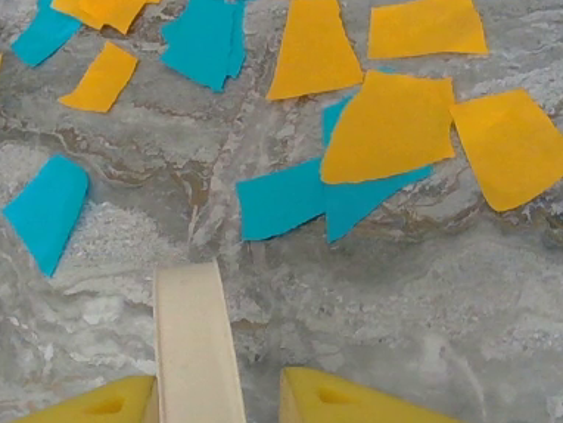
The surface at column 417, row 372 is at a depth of 26.7 centimeters.
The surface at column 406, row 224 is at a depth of 29.3 centimeters.
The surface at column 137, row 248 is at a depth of 32.0 centimeters.
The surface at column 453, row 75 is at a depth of 32.0 centimeters.
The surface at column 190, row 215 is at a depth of 32.1 centimeters.
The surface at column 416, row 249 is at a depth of 28.8 centimeters.
